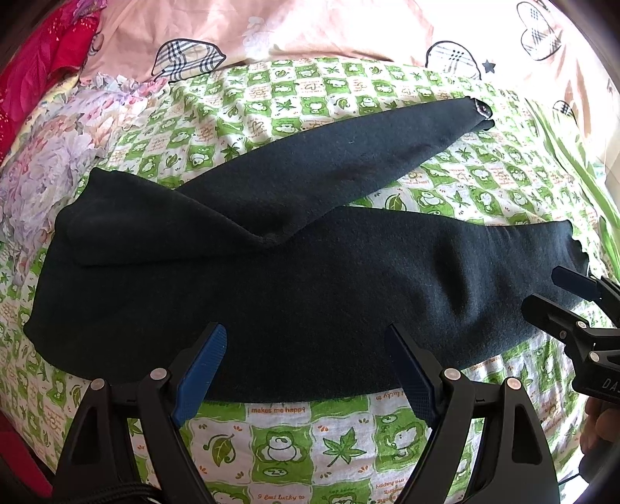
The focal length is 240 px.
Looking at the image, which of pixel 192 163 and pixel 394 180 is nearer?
pixel 394 180

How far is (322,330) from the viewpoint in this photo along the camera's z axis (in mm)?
150

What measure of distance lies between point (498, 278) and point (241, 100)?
37.6 centimetres

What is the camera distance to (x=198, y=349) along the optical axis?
0.086 m

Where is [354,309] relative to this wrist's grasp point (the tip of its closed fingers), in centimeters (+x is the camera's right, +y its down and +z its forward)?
(3.4, -0.1, 2.5)

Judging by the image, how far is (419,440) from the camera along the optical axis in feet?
0.368

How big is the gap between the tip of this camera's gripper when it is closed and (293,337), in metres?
0.025

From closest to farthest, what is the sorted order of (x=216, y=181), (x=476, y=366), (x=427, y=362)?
(x=427, y=362), (x=476, y=366), (x=216, y=181)

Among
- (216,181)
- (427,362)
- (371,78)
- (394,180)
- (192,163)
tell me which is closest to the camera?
(427,362)

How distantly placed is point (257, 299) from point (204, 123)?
258 millimetres

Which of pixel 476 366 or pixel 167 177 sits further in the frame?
pixel 167 177

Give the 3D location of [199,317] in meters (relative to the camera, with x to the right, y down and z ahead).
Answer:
(-0.076, 0.041, 0.155)

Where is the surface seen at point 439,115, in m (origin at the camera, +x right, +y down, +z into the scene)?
(0.193, -0.207, 0.255)

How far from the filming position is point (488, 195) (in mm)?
204

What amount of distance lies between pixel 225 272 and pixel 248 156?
0.398ft

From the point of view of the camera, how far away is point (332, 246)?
177 millimetres

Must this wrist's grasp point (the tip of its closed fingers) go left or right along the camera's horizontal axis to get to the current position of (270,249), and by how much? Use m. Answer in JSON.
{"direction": "left", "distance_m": 0.026}

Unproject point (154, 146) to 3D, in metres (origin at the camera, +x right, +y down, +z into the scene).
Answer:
(-0.214, -0.160, 0.260)

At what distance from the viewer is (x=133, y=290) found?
0.165 m

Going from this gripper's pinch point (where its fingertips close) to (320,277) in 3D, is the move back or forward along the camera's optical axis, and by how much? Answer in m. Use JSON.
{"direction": "forward", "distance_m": 0.037}

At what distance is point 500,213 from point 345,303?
0.214 m

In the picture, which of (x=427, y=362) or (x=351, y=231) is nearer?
(x=427, y=362)

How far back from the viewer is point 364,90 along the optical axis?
0.289 metres

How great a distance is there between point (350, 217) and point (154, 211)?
0.513 feet

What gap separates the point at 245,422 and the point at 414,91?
48.1 cm

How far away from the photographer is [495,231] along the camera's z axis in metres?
0.182

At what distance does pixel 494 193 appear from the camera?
0.718ft
